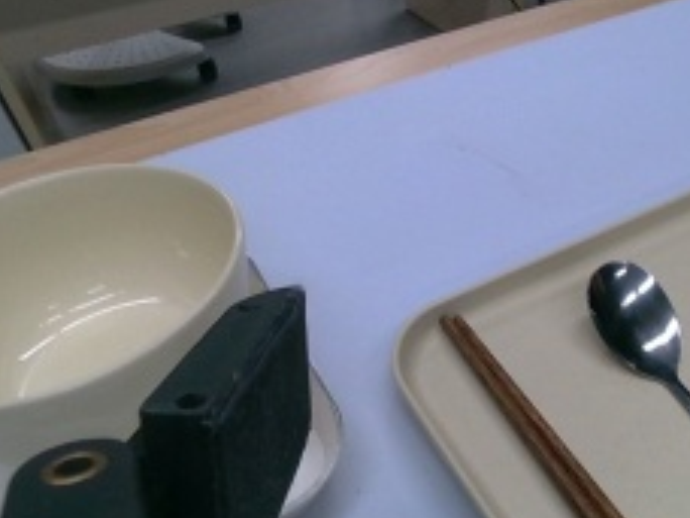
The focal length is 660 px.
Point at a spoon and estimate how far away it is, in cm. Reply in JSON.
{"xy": [634, 310], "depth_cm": 25.7}
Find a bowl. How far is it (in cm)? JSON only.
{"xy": [31, 316], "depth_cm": 25.8}
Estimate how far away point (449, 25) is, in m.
1.956
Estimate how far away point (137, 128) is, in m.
0.457
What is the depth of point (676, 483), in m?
0.219
